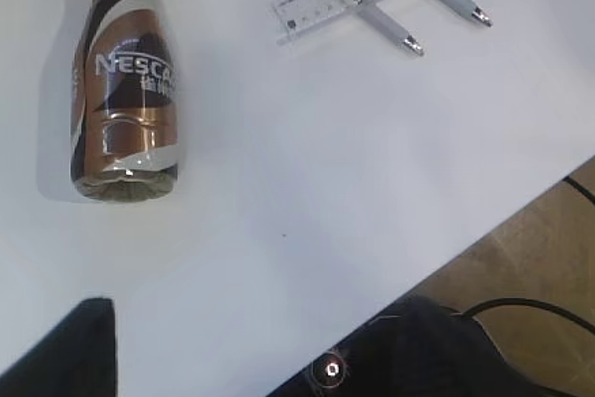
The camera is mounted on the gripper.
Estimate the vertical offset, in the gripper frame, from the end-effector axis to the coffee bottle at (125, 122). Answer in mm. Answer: 29 down
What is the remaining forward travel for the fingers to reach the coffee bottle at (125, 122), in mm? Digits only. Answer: 230
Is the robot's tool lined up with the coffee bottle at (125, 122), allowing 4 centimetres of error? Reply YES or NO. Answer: NO
